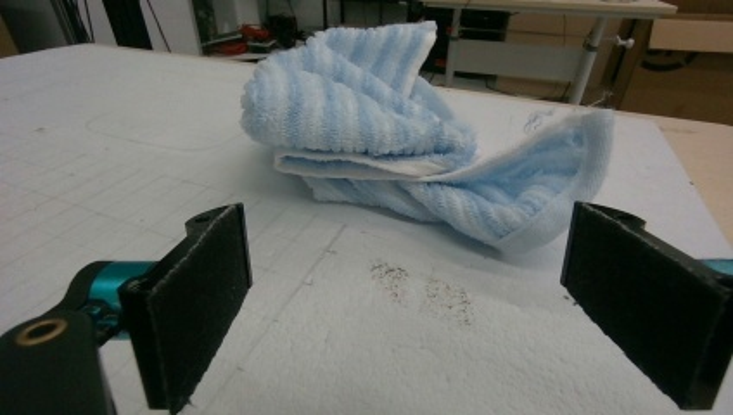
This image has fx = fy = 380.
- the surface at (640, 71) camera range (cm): 173.5
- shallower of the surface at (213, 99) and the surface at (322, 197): surface at (322, 197)
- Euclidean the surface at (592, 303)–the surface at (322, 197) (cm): 16.2
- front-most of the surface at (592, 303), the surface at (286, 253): surface at (592, 303)
